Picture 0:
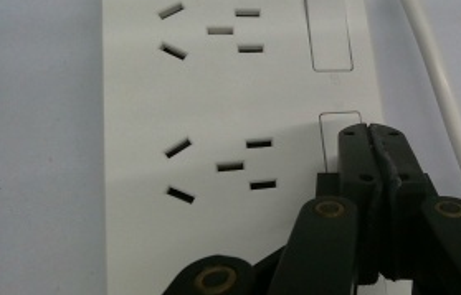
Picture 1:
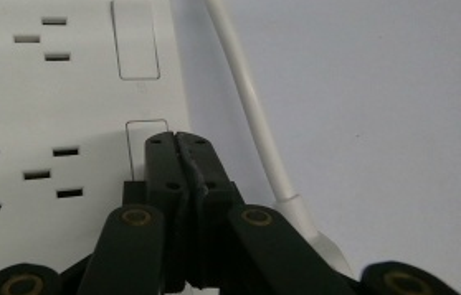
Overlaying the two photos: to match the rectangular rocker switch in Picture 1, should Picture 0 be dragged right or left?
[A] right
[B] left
B
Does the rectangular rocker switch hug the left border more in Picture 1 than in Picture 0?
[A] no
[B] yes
B
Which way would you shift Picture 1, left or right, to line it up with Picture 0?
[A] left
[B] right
B
